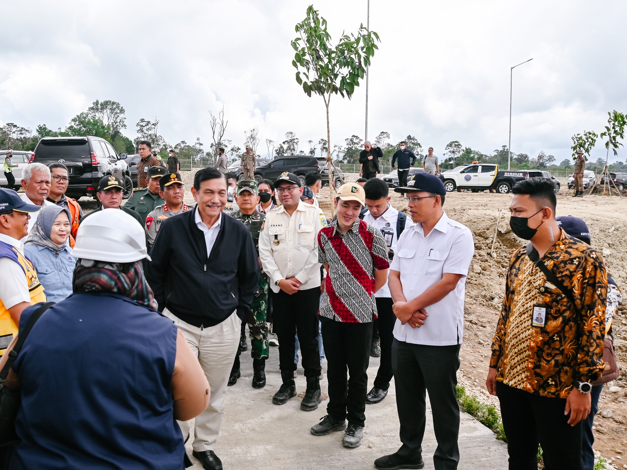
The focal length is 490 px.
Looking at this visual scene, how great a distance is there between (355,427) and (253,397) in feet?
4.03

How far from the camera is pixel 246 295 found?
11.8 feet

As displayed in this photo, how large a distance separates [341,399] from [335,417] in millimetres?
163

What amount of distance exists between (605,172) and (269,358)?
20957 millimetres

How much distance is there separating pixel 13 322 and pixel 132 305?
1651 mm

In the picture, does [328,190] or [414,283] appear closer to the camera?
[414,283]

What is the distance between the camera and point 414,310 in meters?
3.15

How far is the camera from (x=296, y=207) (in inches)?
181

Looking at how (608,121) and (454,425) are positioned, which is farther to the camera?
(608,121)

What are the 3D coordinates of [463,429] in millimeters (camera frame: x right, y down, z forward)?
(1210, 1575, 4009)

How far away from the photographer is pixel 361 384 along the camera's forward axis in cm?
377

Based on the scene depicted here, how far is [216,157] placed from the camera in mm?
31262

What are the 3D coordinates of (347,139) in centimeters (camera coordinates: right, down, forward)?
(427, -1184, 6138)

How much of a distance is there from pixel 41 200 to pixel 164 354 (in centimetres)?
352

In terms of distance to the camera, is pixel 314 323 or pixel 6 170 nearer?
pixel 314 323

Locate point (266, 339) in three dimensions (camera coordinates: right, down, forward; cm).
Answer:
(-47, 105, 495)

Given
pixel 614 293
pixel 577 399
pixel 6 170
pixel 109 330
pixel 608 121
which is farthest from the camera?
pixel 608 121

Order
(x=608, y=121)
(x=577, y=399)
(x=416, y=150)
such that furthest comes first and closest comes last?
1. (x=416, y=150)
2. (x=608, y=121)
3. (x=577, y=399)

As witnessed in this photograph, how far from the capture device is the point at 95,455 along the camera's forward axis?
5.10 feet

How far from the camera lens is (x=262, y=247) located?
460cm

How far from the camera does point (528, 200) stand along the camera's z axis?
8.84 ft

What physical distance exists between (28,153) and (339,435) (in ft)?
57.3

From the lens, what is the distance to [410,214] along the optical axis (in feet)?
11.2
